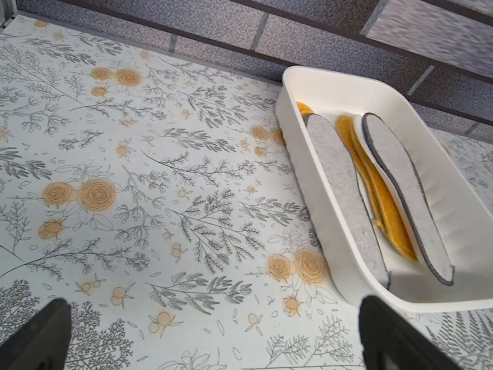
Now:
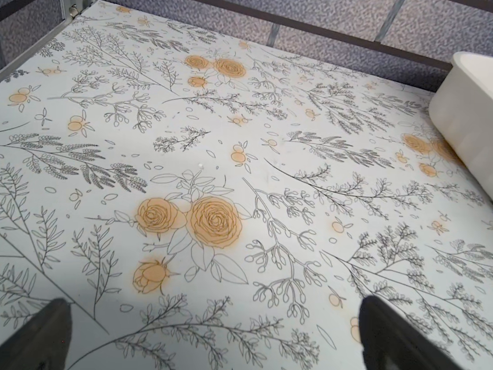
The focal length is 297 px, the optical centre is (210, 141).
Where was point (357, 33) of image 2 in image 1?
[237, 43]
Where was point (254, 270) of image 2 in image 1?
[118, 222]
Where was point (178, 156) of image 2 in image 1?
[77, 152]
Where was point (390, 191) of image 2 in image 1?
[226, 168]
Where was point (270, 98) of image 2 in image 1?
[156, 102]
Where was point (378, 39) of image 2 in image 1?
[253, 48]
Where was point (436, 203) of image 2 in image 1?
[256, 174]
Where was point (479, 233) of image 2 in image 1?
[277, 192]
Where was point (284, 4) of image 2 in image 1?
[178, 20]
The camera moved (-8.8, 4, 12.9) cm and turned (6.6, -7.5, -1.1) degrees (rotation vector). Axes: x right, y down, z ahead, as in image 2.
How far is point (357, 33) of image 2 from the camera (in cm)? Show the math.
In image 1: (237, 43)
Lens distortion: small, but non-square pixels can throw off triangulation
Estimated depth ~ 42.5 cm
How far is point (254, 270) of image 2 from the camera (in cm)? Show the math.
In image 1: (118, 222)
Lens distortion: small, but non-square pixels can throw off triangulation
Estimated depth ~ 19.3 cm
